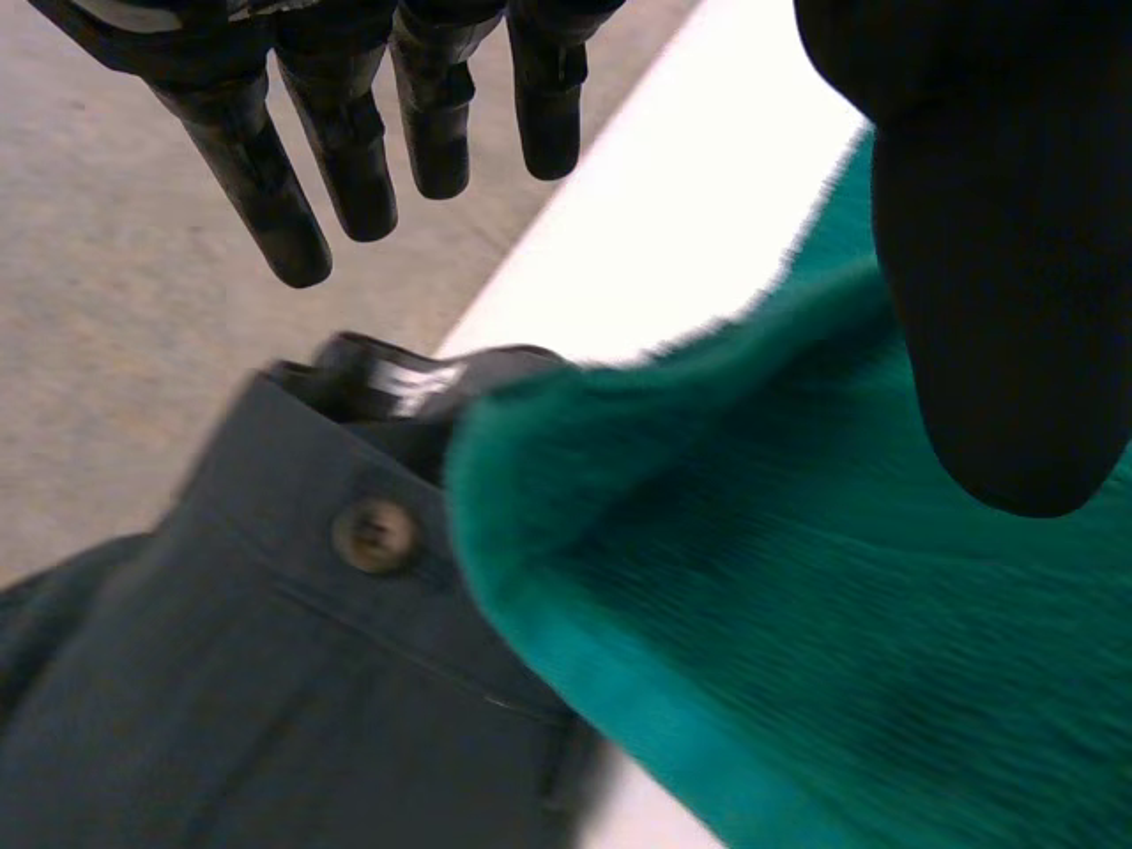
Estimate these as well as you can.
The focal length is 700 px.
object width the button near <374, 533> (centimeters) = 2
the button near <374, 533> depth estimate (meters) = 0.17
